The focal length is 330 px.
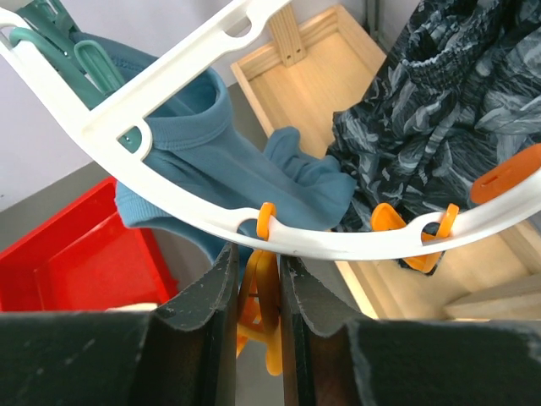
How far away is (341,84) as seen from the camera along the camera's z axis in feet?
1.991

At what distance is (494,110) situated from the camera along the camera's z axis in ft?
0.871

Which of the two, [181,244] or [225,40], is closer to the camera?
[225,40]

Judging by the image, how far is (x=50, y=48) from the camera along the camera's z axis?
124mm

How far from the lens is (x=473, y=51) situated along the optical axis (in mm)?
242

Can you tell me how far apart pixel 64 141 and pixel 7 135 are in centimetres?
9.0

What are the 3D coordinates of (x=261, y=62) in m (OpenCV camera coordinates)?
(-0.017, -0.279, 0.642)

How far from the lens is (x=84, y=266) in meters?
0.630

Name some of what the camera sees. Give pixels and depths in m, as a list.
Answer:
- orange peg (264,300): 0.122 m
- dark patterned fabric (439,110): 0.277 m
- teal cloth (211,152): 0.205 m

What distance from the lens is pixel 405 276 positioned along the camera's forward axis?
1.545 ft

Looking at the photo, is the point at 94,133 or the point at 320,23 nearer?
the point at 94,133

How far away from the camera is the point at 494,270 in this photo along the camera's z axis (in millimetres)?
444

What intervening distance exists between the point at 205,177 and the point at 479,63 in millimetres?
220

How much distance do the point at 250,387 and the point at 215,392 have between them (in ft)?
1.567

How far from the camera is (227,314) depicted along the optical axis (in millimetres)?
77

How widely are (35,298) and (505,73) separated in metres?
0.777

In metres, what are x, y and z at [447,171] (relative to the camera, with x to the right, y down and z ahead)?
(0.181, -0.035, 0.335)

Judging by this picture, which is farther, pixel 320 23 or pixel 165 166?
pixel 320 23
